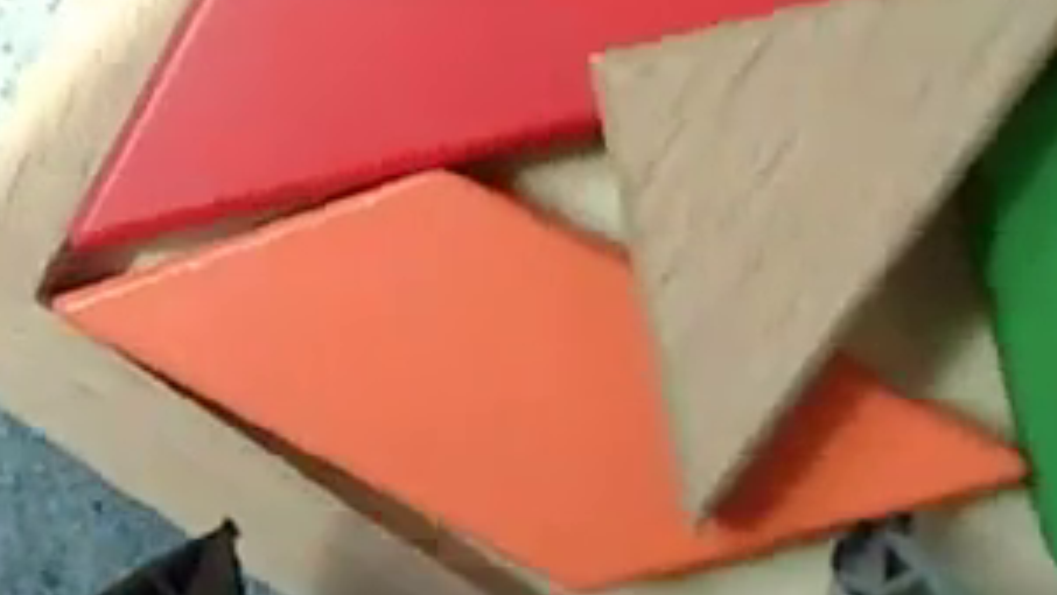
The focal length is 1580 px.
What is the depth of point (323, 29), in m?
0.121
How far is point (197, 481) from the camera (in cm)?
13.1
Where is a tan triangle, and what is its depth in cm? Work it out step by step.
Location: (796, 141)
Edge pixels: (658, 43), (916, 235)
Apparent size = √((916 − 658)² + (235 − 43)²) = 322 px
True size ≈ 2.2 cm
Distance from the camera = focal length × true size / apparent size = 1580 × 2.2 / 322 = 10.8 cm
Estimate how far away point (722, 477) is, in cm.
11.5
